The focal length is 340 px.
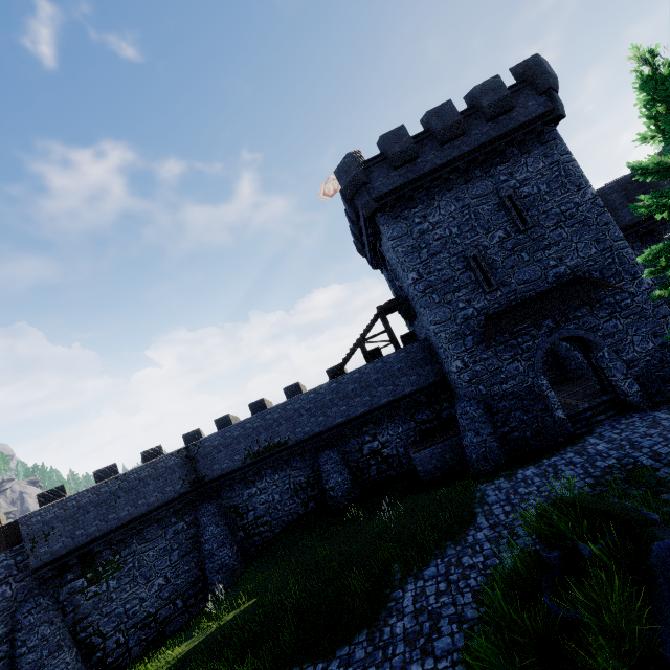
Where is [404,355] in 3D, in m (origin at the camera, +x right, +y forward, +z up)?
(4.13, 19.86, -1.21)

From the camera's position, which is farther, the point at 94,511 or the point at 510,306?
the point at 94,511

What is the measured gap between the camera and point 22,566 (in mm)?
16281

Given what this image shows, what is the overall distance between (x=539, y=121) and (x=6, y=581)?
3391cm

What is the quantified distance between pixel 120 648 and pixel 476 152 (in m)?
30.9

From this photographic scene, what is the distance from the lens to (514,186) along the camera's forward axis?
1680 cm

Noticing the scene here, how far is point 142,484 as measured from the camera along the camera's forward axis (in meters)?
19.5

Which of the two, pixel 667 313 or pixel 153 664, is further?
pixel 667 313

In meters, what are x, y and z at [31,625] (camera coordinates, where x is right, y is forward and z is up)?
(-13.84, 15.30, -13.27)

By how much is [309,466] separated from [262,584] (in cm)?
694

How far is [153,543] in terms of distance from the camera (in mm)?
19188

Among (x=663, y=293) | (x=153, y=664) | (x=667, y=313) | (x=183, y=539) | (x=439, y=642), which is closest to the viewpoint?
(x=439, y=642)

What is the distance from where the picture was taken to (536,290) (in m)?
16.2

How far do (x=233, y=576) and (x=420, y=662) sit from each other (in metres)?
16.0

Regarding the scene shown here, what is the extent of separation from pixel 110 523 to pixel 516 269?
82.2ft

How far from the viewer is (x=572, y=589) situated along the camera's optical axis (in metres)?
5.41

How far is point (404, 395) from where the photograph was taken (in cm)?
1958

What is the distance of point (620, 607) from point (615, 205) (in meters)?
20.6

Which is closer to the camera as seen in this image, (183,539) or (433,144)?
(433,144)

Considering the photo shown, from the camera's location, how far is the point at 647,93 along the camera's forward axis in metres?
8.93

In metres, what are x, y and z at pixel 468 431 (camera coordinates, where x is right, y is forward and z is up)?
(6.27, 15.74, -4.55)

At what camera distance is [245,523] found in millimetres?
20844

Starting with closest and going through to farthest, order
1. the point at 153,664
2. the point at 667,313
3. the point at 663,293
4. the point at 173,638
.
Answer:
the point at 663,293 < the point at 153,664 < the point at 667,313 < the point at 173,638
